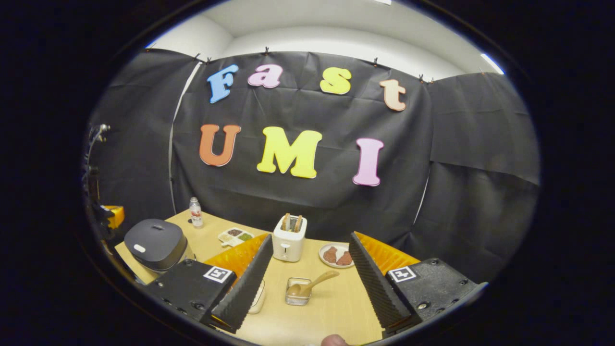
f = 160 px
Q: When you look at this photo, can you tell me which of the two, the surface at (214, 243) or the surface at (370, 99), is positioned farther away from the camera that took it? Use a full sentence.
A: Given the surface at (214, 243) and the surface at (370, 99), the farther one from the lens is the surface at (370, 99).
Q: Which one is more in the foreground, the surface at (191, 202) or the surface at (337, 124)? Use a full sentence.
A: Looking at the surface at (191, 202) and the surface at (337, 124), the camera sits closer to the surface at (191, 202).
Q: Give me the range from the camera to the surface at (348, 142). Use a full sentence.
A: The image puts the surface at (348, 142) at a depth of 0.895 m.
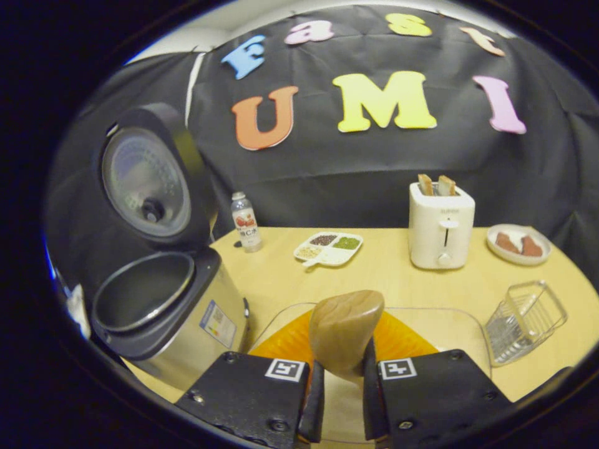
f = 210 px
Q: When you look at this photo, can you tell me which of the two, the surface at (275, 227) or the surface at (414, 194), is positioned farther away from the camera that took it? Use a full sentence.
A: Given the surface at (275, 227) and the surface at (414, 194), the farther one from the lens is the surface at (275, 227).
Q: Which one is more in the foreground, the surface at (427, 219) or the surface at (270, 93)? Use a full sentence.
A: Looking at the surface at (427, 219) and the surface at (270, 93), the camera sits closer to the surface at (427, 219).
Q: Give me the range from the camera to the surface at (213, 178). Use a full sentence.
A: The image puts the surface at (213, 178) at a depth of 0.911 m.
